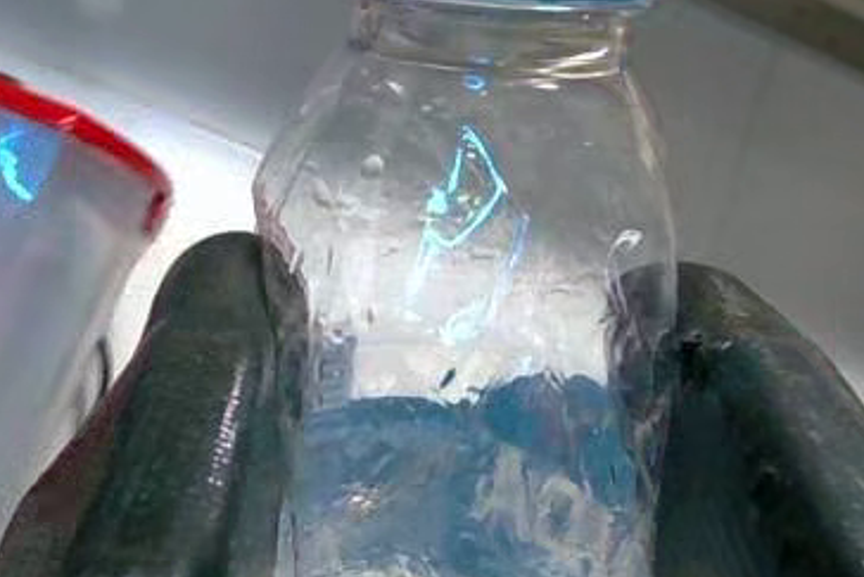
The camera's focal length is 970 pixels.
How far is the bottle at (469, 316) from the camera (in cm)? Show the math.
Physical size ~ 3.3 cm
Endpoints: (306, 312), (671, 321)
Size in the image = sqrt((671 - 306)**2 + (321 - 312)**2) = 365 px
Depth = focal length * physical size / size in the image = 970 * 3.3 / 365 = 8.8 cm
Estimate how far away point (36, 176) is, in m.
0.399
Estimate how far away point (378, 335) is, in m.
0.086
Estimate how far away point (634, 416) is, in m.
0.086
